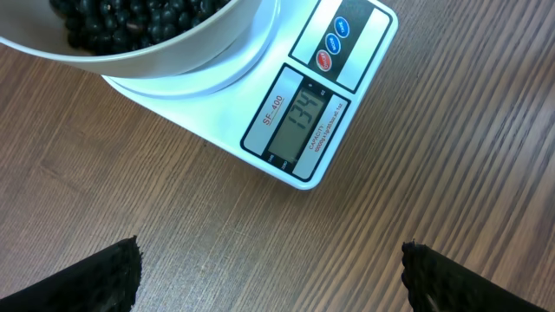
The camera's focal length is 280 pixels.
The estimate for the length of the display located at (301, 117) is 5 centimetres.
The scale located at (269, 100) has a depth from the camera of 20 centimetres.
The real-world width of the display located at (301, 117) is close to 2 centimetres.
